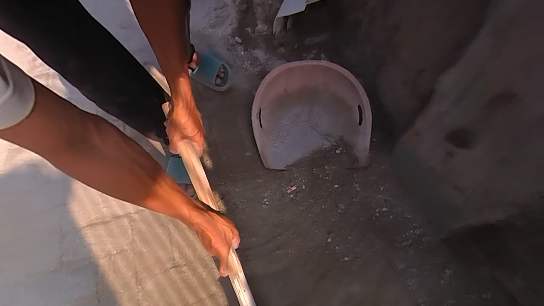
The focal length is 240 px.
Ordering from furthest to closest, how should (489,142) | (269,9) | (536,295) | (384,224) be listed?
(269,9) > (384,224) > (536,295) > (489,142)

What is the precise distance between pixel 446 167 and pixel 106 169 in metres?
0.76

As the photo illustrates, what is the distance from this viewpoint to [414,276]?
725 mm

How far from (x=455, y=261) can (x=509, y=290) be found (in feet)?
0.40

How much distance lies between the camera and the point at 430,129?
0.67 metres

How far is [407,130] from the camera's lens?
767mm

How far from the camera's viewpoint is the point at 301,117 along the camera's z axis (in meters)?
0.98

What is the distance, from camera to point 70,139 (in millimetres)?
285

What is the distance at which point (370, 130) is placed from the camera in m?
0.91

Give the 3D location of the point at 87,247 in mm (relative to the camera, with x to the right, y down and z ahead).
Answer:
(-557, 285, 732)

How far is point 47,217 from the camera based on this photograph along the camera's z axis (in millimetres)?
782

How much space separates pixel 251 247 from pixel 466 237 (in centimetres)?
61.0

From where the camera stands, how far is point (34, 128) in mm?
261

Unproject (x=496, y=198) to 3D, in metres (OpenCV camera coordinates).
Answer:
(0.503, 0.102, 0.542)

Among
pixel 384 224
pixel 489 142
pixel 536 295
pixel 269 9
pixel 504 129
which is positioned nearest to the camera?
pixel 504 129

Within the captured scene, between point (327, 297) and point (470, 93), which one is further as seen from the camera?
point (327, 297)

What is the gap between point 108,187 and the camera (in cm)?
33.9

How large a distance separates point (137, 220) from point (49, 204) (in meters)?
0.31

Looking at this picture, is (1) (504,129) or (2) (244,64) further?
(2) (244,64)

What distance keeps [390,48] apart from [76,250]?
3.785 ft

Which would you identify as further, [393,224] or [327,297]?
[393,224]

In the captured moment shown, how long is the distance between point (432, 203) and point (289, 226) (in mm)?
440

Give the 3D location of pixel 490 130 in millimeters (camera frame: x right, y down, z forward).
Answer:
(415, -43, 461)
